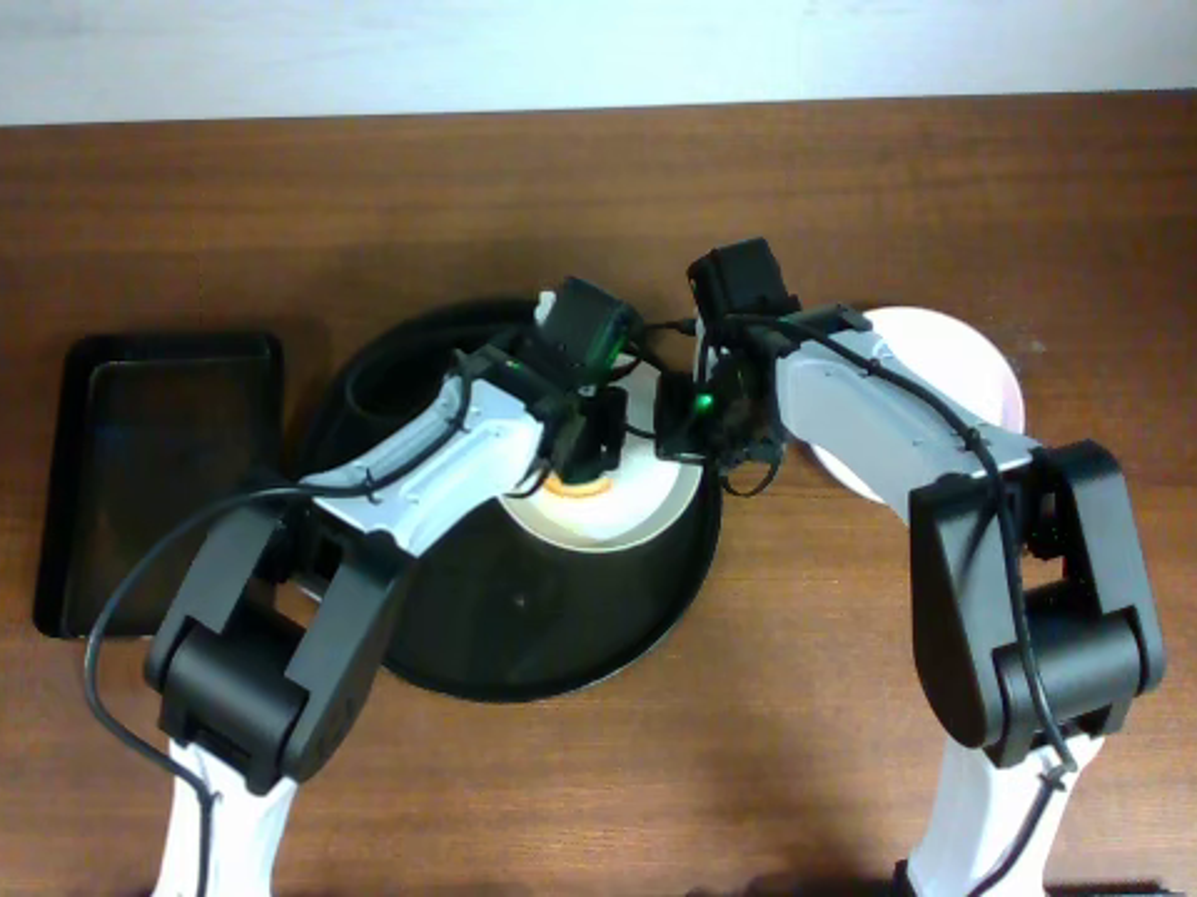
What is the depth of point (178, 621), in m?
0.529
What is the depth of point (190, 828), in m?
0.593
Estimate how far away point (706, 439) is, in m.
0.859
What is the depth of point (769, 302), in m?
0.766
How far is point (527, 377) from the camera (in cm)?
70.2
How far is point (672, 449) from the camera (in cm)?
86.0
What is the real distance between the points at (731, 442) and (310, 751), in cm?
43.1
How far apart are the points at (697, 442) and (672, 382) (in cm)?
5.0
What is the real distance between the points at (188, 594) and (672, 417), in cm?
44.1
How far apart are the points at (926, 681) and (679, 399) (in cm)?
35.7
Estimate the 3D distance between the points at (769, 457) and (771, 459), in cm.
0.3
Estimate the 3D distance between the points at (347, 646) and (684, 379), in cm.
44.2
